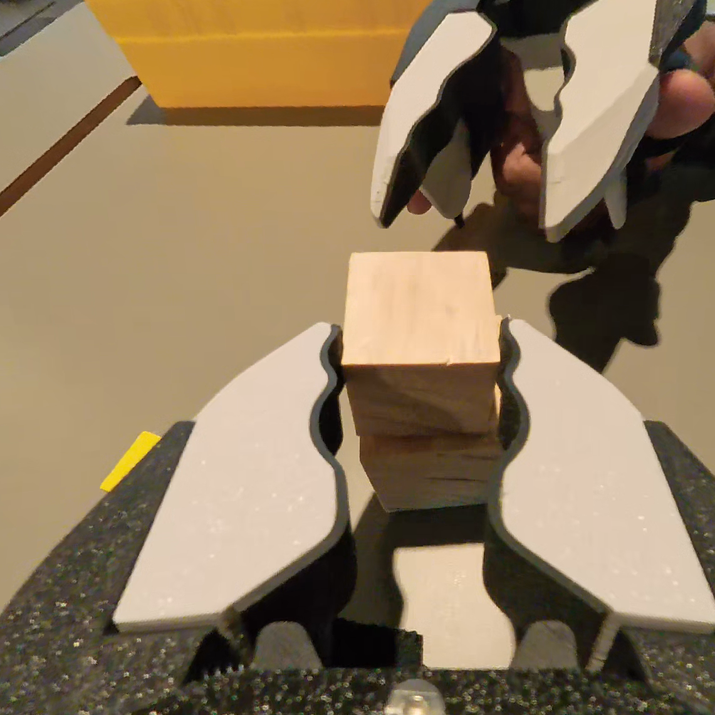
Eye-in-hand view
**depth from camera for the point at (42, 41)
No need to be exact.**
Around 54 cm.

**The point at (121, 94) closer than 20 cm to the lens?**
No.

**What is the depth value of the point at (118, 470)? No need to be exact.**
Around 20 cm.

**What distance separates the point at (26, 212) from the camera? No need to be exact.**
Around 36 cm.

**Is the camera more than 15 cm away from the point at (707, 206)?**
Yes.

